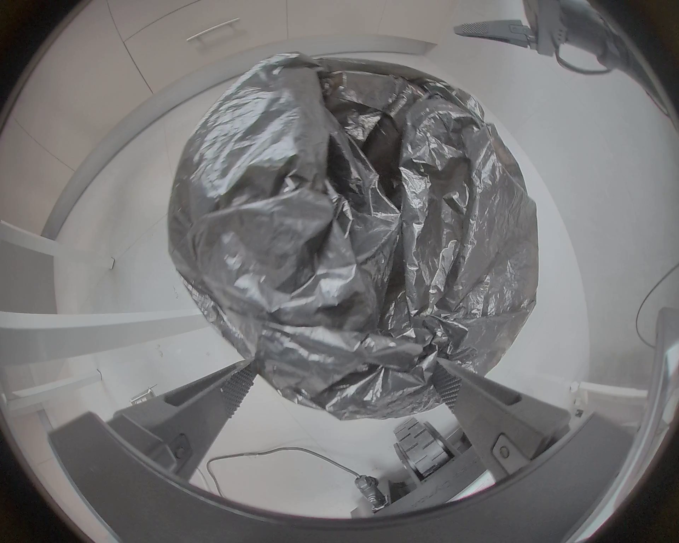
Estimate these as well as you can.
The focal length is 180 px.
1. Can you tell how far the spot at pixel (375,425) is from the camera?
about 29.1 centimeters
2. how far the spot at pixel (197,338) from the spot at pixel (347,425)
about 33.4 centimeters
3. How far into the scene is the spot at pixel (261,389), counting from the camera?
about 28.5 centimeters
